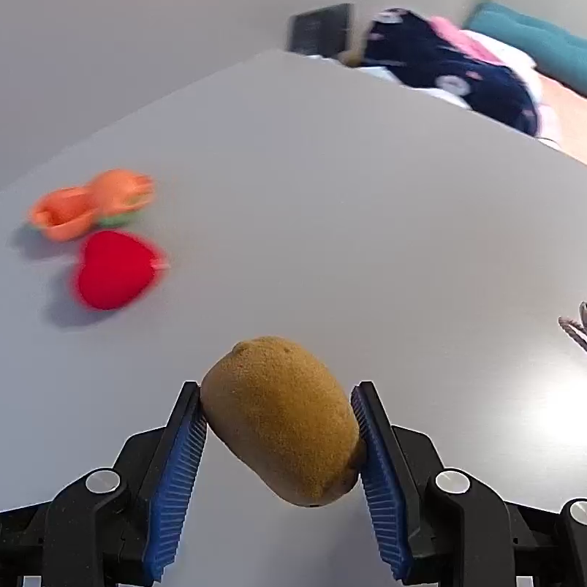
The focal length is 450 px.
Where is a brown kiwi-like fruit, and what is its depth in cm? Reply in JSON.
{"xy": [275, 406], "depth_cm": 9.3}
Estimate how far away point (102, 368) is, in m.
0.200
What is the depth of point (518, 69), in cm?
93.0
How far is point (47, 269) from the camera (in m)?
0.239
